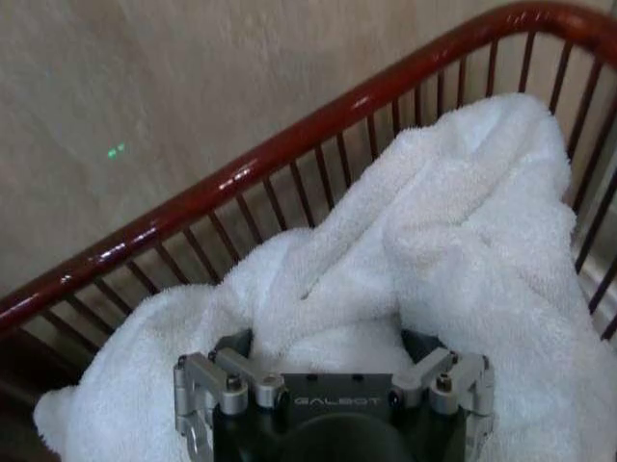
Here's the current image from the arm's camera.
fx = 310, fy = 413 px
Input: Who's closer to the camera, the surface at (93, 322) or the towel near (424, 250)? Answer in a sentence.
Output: The closer one is the towel near (424, 250).
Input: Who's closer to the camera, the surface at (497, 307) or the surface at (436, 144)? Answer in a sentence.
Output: The closer one is the surface at (497, 307).
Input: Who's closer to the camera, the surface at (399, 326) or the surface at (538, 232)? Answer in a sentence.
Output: The closer one is the surface at (538, 232).
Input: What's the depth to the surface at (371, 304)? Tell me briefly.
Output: Close to 16.6 centimetres.
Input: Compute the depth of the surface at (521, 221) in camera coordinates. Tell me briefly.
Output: Estimated at 14.9 centimetres.
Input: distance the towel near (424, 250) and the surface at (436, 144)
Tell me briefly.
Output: Best guess: 4.5 centimetres.
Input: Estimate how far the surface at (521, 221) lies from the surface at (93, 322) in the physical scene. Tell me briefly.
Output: Best guess: 25.7 centimetres.
